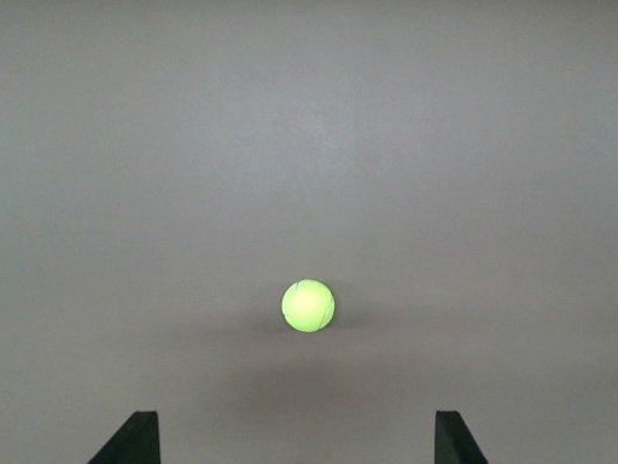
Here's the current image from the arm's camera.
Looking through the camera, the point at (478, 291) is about 57.0 cm away.
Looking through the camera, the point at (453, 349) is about 57.7 cm away.
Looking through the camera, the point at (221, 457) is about 60.0 cm away.
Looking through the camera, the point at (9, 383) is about 60.0 cm away.
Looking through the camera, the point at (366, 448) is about 59.3 cm away.
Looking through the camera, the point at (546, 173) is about 55.7 cm away.
